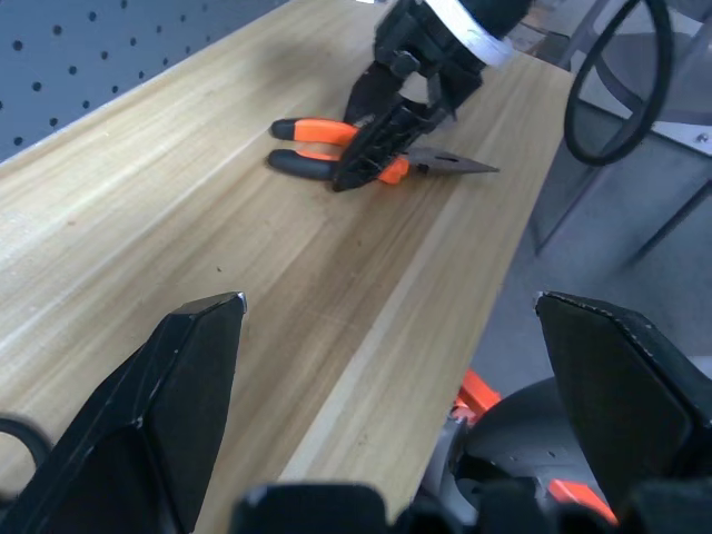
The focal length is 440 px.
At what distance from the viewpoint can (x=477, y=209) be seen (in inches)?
13.38

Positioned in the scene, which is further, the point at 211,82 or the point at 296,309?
the point at 211,82

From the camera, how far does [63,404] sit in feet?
0.687

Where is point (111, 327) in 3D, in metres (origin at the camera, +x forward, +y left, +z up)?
(0.233, 0.131, -0.030)

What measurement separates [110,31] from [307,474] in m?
0.317

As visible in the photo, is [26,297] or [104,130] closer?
[26,297]

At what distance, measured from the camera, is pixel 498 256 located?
1.033 feet

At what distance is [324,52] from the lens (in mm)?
423

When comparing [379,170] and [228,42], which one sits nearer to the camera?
[379,170]

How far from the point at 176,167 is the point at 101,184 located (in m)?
0.048

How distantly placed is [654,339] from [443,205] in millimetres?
271

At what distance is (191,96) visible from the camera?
1.150 feet

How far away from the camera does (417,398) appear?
0.806 feet

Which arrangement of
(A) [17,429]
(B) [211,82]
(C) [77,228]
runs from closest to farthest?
(A) [17,429]
(C) [77,228]
(B) [211,82]

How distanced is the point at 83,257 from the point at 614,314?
10.55 inches

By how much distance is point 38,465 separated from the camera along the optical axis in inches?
7.65

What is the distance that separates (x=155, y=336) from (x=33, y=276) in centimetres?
22.0

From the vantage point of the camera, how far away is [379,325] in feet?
0.886

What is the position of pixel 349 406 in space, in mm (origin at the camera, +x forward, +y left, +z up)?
(240, 5, -74)

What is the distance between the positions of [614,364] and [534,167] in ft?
1.123

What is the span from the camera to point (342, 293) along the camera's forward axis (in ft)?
0.911

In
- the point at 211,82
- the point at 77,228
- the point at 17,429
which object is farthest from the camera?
the point at 211,82

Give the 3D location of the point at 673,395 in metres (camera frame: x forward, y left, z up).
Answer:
(0.064, -0.045, -0.018)
